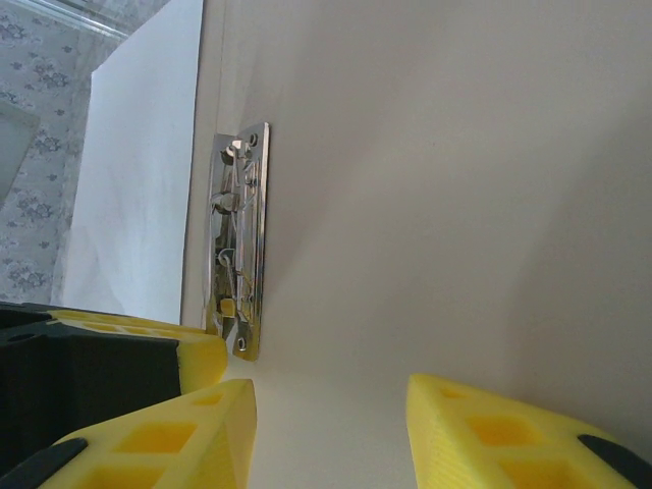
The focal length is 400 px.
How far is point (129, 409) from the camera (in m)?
0.117
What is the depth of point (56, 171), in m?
0.679
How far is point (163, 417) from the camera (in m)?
0.071
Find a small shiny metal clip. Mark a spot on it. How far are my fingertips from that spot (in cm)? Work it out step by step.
Where the fingertips would meet: at (331, 395), depth ≈ 9.3 cm
Small shiny metal clip: at (238, 178), depth ≈ 17.8 cm
Forward = object depth - fingertip depth = 17.8 - 9.3 = 8.5 cm
Right of the fingertips ≈ -4.1 cm
Down from the fingertips ≈ -6.5 cm
Total distance = sqrt(forward^2 + right^2 + down^2) = sqrt(8.5^2 + (-4.1)^2 + (-6.5)^2) = 11.5 cm
